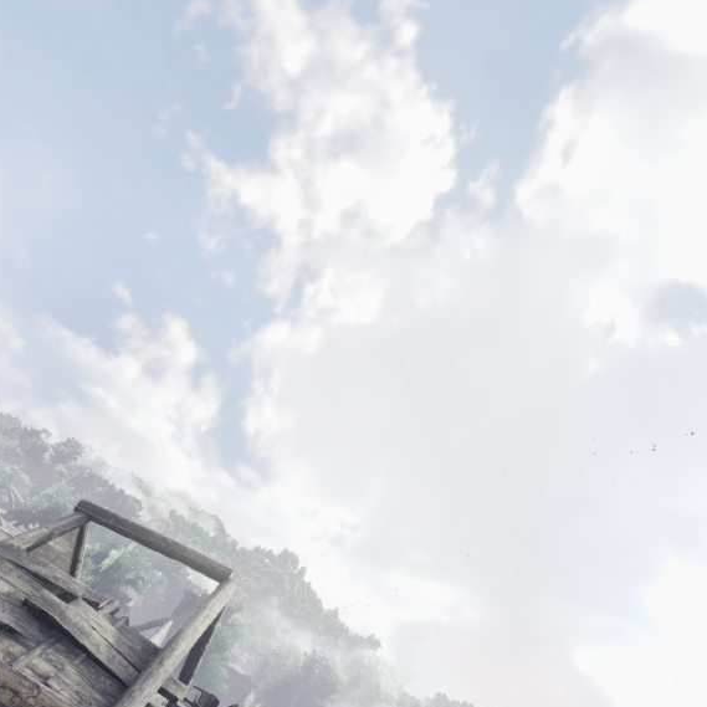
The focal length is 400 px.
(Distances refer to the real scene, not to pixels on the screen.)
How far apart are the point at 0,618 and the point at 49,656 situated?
1.11 metres

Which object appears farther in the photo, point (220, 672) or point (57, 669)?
point (220, 672)

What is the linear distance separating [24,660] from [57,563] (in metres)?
5.76

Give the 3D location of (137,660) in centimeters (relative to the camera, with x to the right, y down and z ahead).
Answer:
(-425, 612, 782)

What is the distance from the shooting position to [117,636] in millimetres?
8060

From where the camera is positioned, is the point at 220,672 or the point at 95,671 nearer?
the point at 95,671

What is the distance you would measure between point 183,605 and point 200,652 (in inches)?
1745

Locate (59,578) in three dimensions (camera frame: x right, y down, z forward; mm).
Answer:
(-6324, 4912, 8686)

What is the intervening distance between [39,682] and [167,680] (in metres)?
2.27

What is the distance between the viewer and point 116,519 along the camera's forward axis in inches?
466

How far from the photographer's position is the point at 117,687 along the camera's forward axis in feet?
23.2

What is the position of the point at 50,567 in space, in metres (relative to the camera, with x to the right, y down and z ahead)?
(-6.64, 4.76, 8.87)

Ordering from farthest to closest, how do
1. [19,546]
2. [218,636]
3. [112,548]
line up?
[112,548], [218,636], [19,546]

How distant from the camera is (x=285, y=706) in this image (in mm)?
47809

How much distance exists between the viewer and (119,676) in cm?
723

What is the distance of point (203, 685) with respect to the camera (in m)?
33.4

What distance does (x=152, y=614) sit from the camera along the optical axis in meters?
69.7

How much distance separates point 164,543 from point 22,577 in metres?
3.61

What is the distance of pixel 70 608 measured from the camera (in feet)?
26.1

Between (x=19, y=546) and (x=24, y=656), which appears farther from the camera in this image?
(x=19, y=546)

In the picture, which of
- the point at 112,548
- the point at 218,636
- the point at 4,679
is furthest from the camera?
the point at 112,548

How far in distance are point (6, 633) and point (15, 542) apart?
2.95m

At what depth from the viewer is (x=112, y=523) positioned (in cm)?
1178
